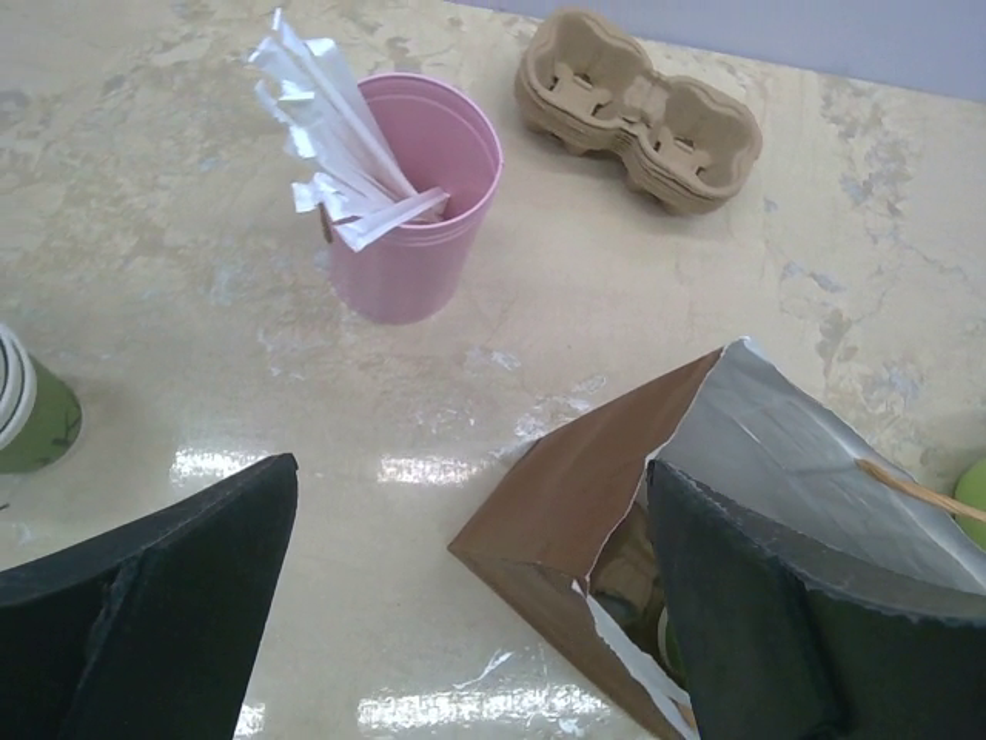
- Within 0.043 metres, is the end effector aimed at the bag located at [601, 478]?
- Nope.
- The bag located at [601, 478]: still ahead of the fingertips after they advance 0.1 metres in the direction they face?
- Nope.
- What direction, left or right, puts the gripper in line with the pink cup located at [404, 275]?
- Left, as far as I can tell.
- I need the approach-axis distance from the fingertips to the pink cup located at [404, 275]. Give it in m.
- Looks like 0.226 metres.
